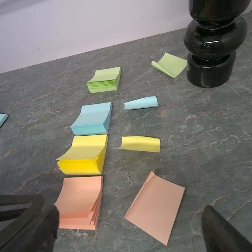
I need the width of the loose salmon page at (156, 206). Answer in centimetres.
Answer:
6.4
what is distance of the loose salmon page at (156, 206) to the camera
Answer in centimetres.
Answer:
24.4
